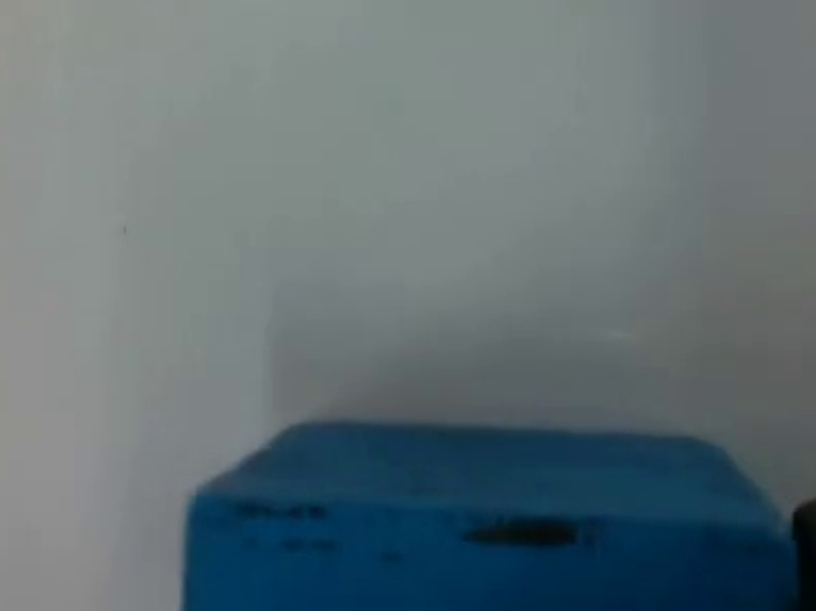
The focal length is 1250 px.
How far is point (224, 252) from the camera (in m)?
0.156
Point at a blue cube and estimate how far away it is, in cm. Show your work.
Position in the image: (374, 564)
Edges: (186, 566), (796, 566)
Span in pixels = 796 - 186 = 610 px
Actual span ≈ 4.9 cm
Depth = focal length * actual span / span in pixels = 1250 * 4.9 / 610 = 10.0 cm
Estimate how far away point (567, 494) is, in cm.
11.0
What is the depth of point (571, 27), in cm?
15.1
